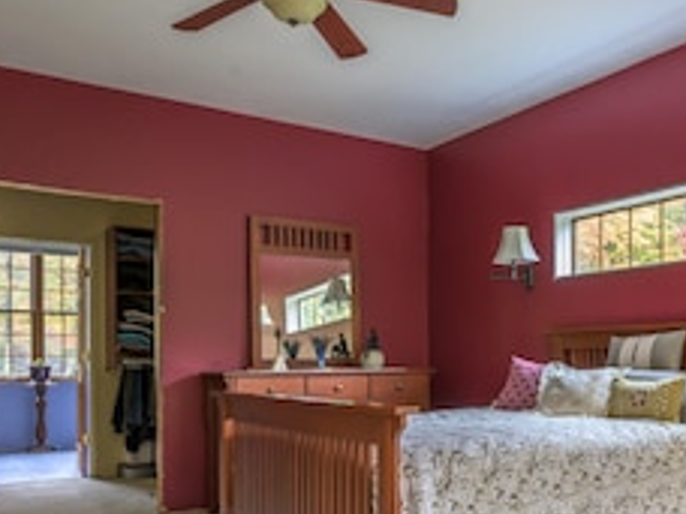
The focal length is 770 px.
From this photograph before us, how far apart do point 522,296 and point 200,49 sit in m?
2.45

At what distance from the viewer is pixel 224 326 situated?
5652 millimetres

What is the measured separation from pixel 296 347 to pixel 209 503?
125 centimetres

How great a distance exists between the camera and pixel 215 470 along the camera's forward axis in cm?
538

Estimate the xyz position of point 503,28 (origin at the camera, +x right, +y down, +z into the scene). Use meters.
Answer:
(0.87, -1.16, 4.12)

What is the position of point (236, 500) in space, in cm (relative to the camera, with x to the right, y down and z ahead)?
(-46, 114, 362)

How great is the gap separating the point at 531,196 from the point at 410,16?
67.4 inches

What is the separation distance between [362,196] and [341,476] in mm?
3734

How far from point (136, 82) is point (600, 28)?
2875 mm

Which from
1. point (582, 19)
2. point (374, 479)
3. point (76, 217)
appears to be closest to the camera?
point (374, 479)

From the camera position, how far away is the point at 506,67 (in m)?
4.67

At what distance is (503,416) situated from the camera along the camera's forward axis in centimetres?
374

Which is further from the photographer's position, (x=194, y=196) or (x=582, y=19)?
(x=194, y=196)

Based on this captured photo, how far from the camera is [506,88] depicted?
5042mm

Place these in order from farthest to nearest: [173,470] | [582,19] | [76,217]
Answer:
[76,217] → [173,470] → [582,19]

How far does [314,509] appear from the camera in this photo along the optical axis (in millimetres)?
2845

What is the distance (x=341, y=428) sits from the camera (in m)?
2.64

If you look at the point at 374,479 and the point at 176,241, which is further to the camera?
the point at 176,241

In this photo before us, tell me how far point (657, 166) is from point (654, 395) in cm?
147

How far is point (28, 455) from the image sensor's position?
8958 millimetres

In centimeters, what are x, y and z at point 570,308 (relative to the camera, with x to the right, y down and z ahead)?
(149, 33, 481)

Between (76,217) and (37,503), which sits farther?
(76,217)

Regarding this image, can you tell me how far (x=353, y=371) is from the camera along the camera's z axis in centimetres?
553
